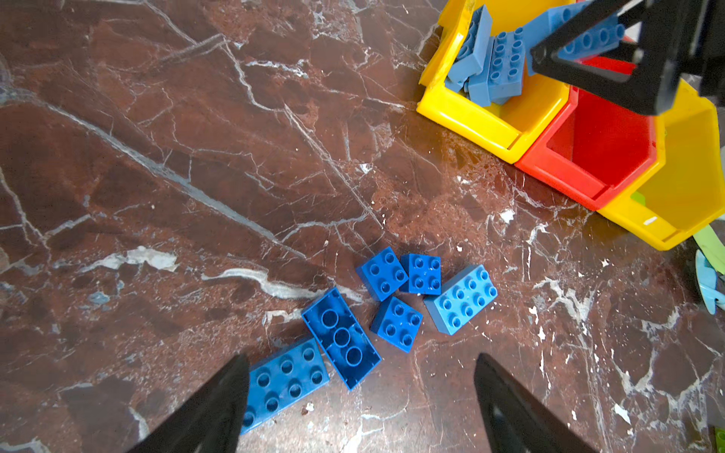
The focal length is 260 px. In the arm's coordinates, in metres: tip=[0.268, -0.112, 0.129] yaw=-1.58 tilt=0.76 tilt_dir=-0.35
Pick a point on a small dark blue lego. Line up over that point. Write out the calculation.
Small dark blue lego: pixel (330, 321)
Spot straight below the gripper: (316, 332)
Gap right in the image ≈ 0.010 m
Gap up in the image ≈ 0.007 m
Image right, in the arm's axes = (cos(yaw), sin(yaw)) = (cos(-1.58), sin(-1.58)) = (-0.009, -1.000)
Image up, in the arm's axes = (-sin(yaw), cos(yaw)) = (1.000, -0.009)
Move = gap right × image right + gap up × image up = 0.010 × (-0.009, -1.000) + 0.007 × (1.000, -0.009) = (0.007, -0.010) m
Target = tip + move = (0.268, -0.112) + (0.007, -0.010) = (0.275, -0.122) m
Distance to move = √(0.007² + (-0.010)²) = 0.012 m
Already lined up (within 0.02 m)? 0.012 < 0.02, so yes
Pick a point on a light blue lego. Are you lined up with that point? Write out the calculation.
Light blue lego: pixel (469, 290)
Spot straight below the gripper: (316, 332)
Gap right in the image ≈ 0.138 m
Gap up in the image ≈ 0.028 m
Image right, in the arm's axes = (cos(yaw), sin(yaw)) = (cos(-1.58), sin(-1.58)) = (-0.009, -1.000)
Image up, in the arm's axes = (-sin(yaw), cos(yaw)) = (1.000, -0.009)
Move = gap right × image right + gap up × image up = 0.138 × (-0.009, -1.000) + 0.028 × (1.000, -0.009) = (0.027, -0.138) m
Target = tip + move = (0.268, -0.112) + (0.027, -0.138) = (0.295, -0.250) m
Distance to move = √(0.027² + (-0.138)²) = 0.141 m
Lined up (within 0.02 m)? 0.141 ≥ 0.02, so no
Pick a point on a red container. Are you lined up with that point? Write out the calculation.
Red container: pixel (593, 151)
Spot straight below the gripper: (316, 332)
Gap right in the image ≈ 0.330 m
Gap up in the image ≈ 0.183 m
Image right, in the arm's axes = (cos(yaw), sin(yaw)) = (cos(-1.58), sin(-1.58)) = (-0.009, -1.000)
Image up, in the arm's axes = (-sin(yaw), cos(yaw)) = (1.000, -0.009)
Move = gap right × image right + gap up × image up = 0.330 × (-0.009, -1.000) + 0.183 × (1.000, -0.009) = (0.180, -0.332) m
Target = tip + move = (0.268, -0.112) + (0.180, -0.332) = (0.448, -0.444) m
Distance to move = √(0.180² + (-0.332)²) = 0.378 m
Lined up (within 0.02 m)? 0.378 ≥ 0.02, so no
